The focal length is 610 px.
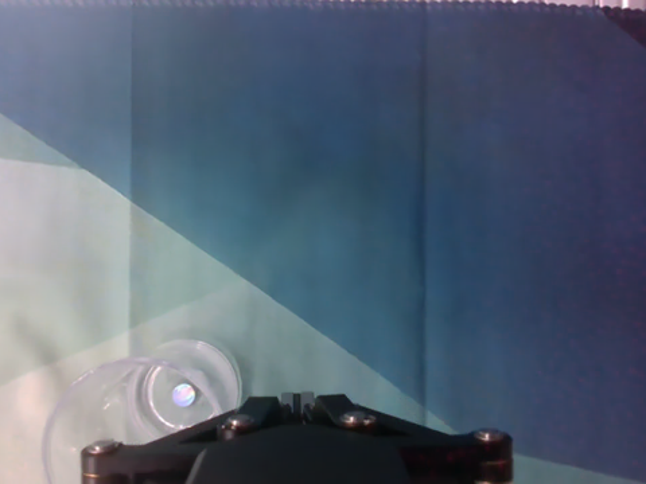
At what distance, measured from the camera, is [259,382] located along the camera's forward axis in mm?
418

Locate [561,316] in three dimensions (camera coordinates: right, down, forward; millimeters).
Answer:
(163, 51, 422)

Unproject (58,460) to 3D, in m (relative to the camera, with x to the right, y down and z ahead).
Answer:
(-0.180, 0.149, 0.413)

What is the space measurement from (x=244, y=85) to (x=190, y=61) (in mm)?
41

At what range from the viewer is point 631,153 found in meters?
0.425

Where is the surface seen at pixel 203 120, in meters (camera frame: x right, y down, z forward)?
(-0.083, -0.085, 0.420)

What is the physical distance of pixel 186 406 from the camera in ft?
1.352

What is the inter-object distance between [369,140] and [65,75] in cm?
21.5

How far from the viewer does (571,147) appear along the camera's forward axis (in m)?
0.424

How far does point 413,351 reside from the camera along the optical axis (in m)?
0.420

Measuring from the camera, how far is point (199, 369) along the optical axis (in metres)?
0.414

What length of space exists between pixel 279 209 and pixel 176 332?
0.111 m

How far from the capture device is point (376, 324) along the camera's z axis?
42.0 cm

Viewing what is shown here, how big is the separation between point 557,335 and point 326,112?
0.221 m

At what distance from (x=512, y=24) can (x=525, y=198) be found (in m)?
0.121

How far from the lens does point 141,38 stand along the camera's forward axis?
0.420m

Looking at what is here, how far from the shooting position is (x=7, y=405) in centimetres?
41.2

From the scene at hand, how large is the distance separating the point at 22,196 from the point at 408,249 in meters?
0.269
